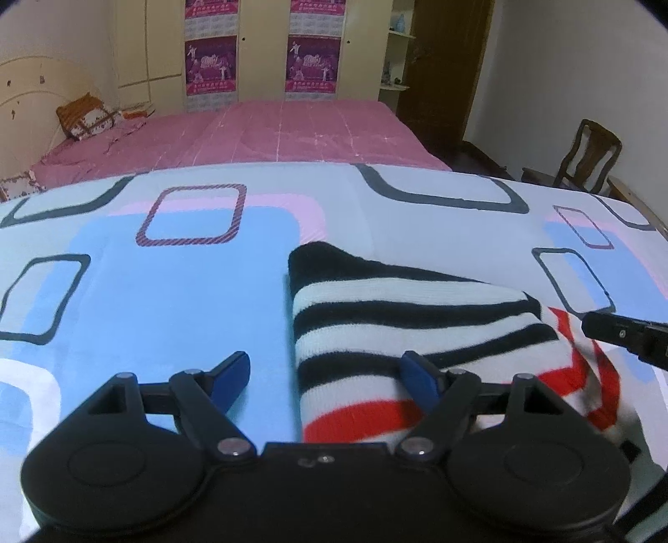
(1) am i right that the spot at pixel x=199, y=79 is further from camera than the pink bed at pixel x=272, y=133
Reply YES or NO.
Solution: YES
(2) Give the depth of the spot at pixel x=532, y=323 relative to the camera. Give it in centimeters. Reply in plain English.
Solution: It's 17.9 centimeters away.
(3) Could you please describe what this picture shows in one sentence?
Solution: A black gripper with blue-tipped fingers is over a striped knitted item on a bed with a patterned sheet, with a pink-covered bed, cream wardrobe-like doors, a wooden door and a chair in the background.
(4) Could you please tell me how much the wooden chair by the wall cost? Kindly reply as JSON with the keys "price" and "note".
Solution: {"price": null, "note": "The photo can't show what the chair cost, so I can't tell."}
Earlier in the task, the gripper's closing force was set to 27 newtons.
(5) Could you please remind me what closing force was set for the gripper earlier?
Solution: The gripper's closing force was set to 27 newtons.
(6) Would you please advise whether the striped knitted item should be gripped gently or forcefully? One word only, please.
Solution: Gently
